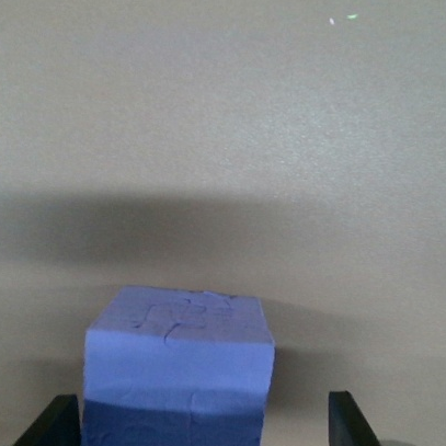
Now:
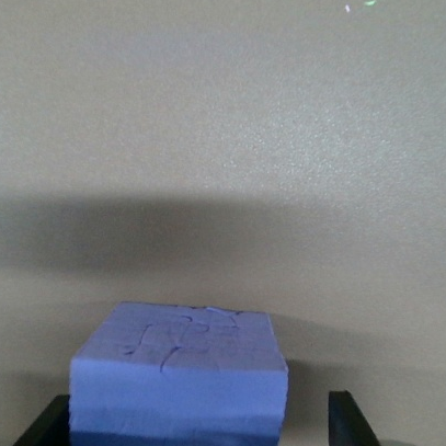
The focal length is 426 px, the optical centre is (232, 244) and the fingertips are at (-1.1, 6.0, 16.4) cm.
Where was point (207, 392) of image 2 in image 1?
[205, 361]
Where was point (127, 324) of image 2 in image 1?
[133, 304]
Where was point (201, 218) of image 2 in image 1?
[199, 211]
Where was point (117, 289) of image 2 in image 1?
[123, 275]
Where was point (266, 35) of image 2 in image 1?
[259, 45]
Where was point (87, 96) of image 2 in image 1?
[95, 100]
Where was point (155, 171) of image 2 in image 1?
[157, 168]
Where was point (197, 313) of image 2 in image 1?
[195, 297]
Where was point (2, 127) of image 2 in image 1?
[18, 128]
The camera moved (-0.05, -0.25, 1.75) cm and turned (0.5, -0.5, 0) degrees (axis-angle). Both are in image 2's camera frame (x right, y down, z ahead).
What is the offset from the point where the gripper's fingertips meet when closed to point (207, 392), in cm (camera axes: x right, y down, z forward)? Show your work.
In image 1: (205, 361)
Lens distortion: small
With the camera's turn undone = (205, 361) rotated by (-0.5, 0.5, 0) degrees = (209, 365)
Disparity in y = 365 − 392 = -27 px
Pixels from centre = 365 − 244 = 121 px
Depth = (focal length × move down − pixels from centre × move ahead) / disparity = (426 × (-0.25) − 121 × 1.75) / (-27) = (-106.5 − 211.75) / (-27) = -318.25 / (-27) = 11.8 cm
Right of the camera = (x − centre x) × depth / focal length = (207 − 232) × 11.8 / 426 = -0.7 cm
Down from the camera = (y − centre y) × depth / focal length = (392 − 244) × 11.8 / 426 = 4.1 cm
From the fingertips = (right, down, depth) − fingertips = (-0.7, 4.1, 11.8) − (-1.1, 6.0, 16.4) = (0.4, -1.9, -4.6) cm
If I closed now, would that point be between the fingertips? no
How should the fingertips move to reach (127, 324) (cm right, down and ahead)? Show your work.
In image 1: (133, 304)
Lens distortion: small
With the camera's turn undone = (133, 304) rotated by (-0.5, 0.5, 0) degrees = (137, 308)
Disparity in y = 308 − 324 = -16 px
Pixels from centre = 308 − 244 = 64 px
Depth = (focal length × move down − pixels from centre × move ahead) / disparity = (426 × (-0.25) − 64 × 1.75) / (-16) = (-106.5 − 112) / (-16) = -218.5 / (-16) = 13.7 cm
Right of the camera = (x − centre x) × depth / focal length = (127 − 232) × 13.7 / 426 = -3.4 cm
Down from the camera = (y − centre y) × depth / focal length = (324 − 244) × 13.7 / 426 = 2.6 cm
From the fingertips = (right, down, depth) − fingertips = (-3.4, 2.6, 13.7) − (-1.1, 6.0, 16.4) = (-2.3, -3.4, -2.7) cm
If I closed now, would that point be between the fingertips? no
